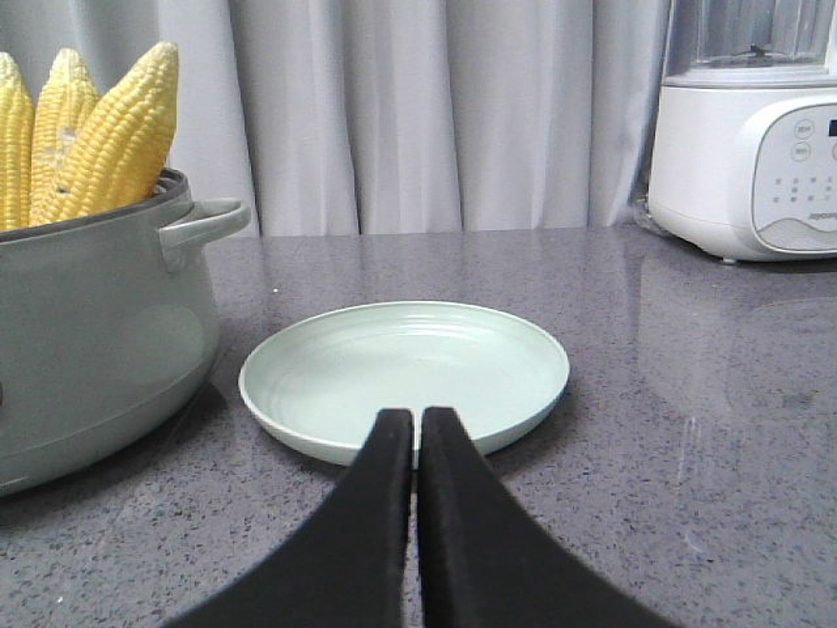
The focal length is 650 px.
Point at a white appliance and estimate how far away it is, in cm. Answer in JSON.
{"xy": [752, 145], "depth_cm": 56.9}
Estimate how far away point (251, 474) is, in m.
0.339
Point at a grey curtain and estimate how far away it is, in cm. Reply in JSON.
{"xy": [458, 118], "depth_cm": 76.7}
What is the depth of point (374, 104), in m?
0.769
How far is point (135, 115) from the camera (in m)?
0.329
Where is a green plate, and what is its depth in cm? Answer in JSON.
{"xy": [394, 360], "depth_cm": 44.3}
